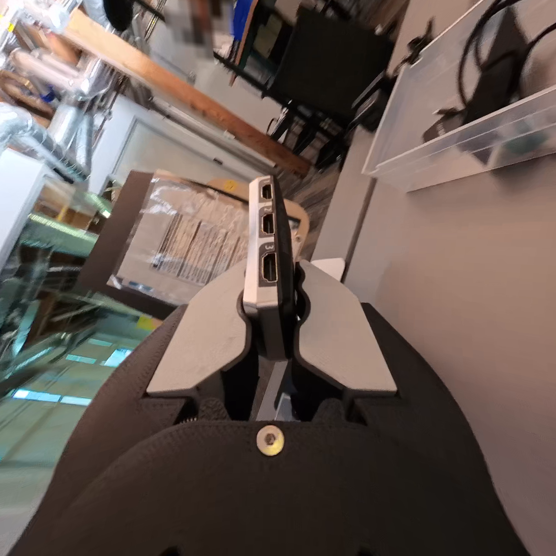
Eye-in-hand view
What's the distance from my viewpoint to the plastic bag at column 186, row 234? 0.465 metres
How far does the camera sit from the HDMI switch at column 264, row 228? 0.103 metres
What's the depth to the spot at pixel column 212, row 105? 2.621 metres
For my depth test, please say which of the spot at pixel column 286, row 303 and the spot at pixel column 515, row 155 is the farther object. the spot at pixel column 515, row 155
Along the viewing direction, how far away is the spot at pixel column 287, row 213? 0.489 metres
What's the camera depth reading for the spot at pixel column 378, row 162? 0.422 metres
How far back from the lens is the spot at pixel column 432, row 122? 0.451 metres
Please report the distance between the lens and the spot at pixel column 250, row 209. 0.114 metres
